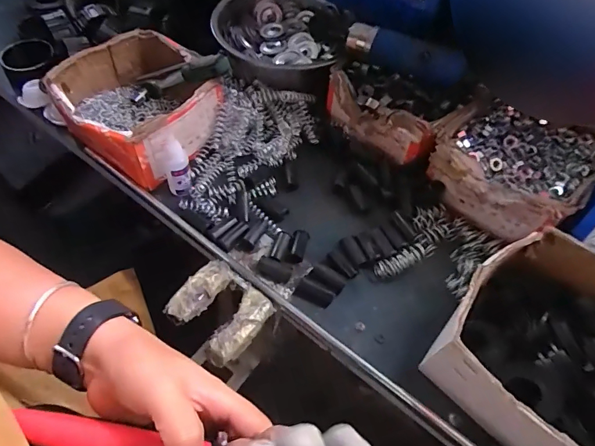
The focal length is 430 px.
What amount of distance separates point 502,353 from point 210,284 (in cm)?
23.7

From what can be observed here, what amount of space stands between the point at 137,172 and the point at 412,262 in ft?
0.95

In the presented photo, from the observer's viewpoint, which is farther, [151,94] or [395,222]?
[151,94]

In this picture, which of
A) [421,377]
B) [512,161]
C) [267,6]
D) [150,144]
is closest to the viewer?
[421,377]

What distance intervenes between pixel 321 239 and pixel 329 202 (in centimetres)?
4.8

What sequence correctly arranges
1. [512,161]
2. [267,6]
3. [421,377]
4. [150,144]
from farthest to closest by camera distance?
1. [267,6]
2. [512,161]
3. [150,144]
4. [421,377]

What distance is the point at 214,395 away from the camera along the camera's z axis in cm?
27.3

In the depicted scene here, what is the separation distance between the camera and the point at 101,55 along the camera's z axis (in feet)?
1.54

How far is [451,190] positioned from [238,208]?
0.21 metres

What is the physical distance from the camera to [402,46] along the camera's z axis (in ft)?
1.56

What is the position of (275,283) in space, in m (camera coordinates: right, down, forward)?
(-0.021, 0.056, 0.399)

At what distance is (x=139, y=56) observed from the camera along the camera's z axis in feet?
1.64

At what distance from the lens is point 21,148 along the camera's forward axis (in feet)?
3.21

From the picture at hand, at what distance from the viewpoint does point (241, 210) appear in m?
0.43

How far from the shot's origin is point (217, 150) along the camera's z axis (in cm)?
47.1

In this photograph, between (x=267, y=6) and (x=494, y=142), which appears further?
(x=267, y=6)

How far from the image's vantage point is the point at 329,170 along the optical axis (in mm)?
477

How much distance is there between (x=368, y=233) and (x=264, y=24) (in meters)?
0.34

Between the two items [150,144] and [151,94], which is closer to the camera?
[150,144]

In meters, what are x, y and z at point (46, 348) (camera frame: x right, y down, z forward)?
(-0.177, 0.088, 0.287)

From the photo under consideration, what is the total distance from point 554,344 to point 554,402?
0.05 meters

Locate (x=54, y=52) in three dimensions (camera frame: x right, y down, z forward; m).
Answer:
(-0.308, -0.217, 0.518)

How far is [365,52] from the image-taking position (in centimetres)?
47.6
